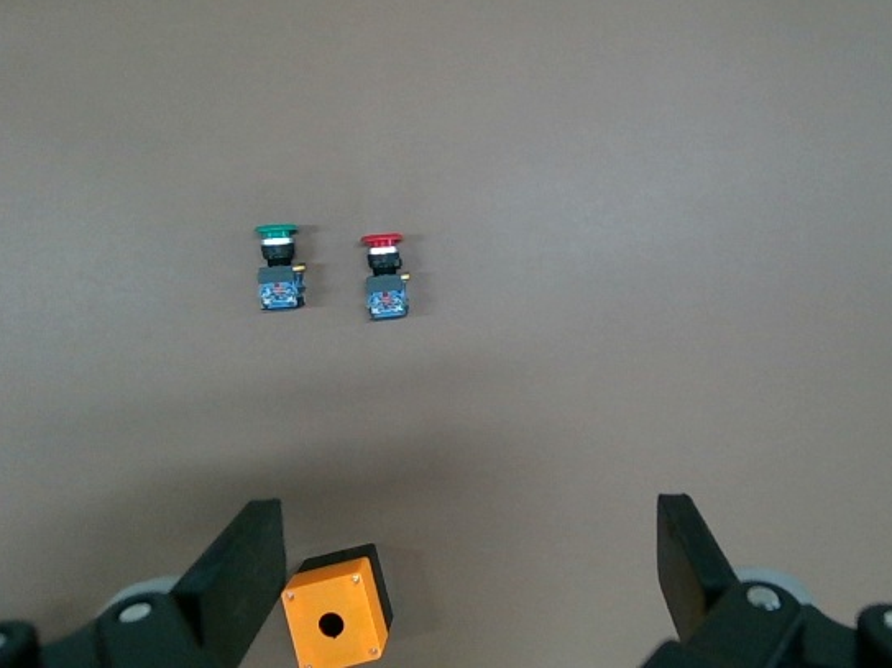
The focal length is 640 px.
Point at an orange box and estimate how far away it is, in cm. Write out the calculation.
Position in the image: (335, 598)
Edge pixels: (288, 622), (386, 598)
Span in the image = √((386 - 288)² + (622 - 598)²) = 101 px
Actual span ≈ 8.5 cm
Distance from the camera = focal length · actual span / span in the image = 640 · 8.5 / 101 = 53.9 cm
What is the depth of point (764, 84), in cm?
61.6
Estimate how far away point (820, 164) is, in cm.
61.7
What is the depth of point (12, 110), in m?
0.604
